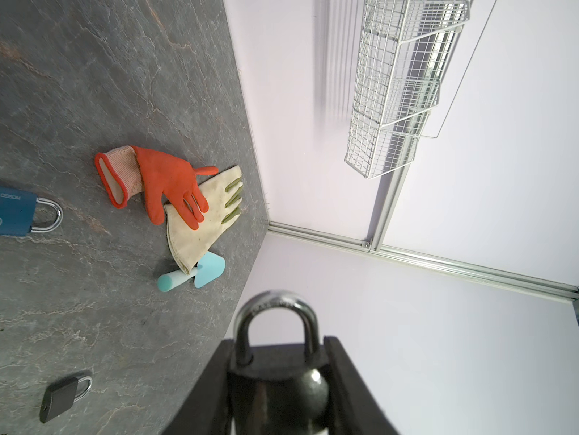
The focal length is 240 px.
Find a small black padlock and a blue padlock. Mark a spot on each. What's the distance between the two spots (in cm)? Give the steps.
Small black padlock: at (62, 397), depth ≈ 27.5 cm
Blue padlock: at (4, 210), depth ≈ 20.1 cm
Difference across the image ≈ 19.6 cm
Depth difference = 27.5 - 20.1 = 7.4 cm
Distance = √(difference across the image² + depth difference²) = √(19.6² + 7.4²) = 21.0 cm
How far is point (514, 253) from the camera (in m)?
0.694
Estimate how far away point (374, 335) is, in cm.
71.6
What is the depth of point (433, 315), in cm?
73.5
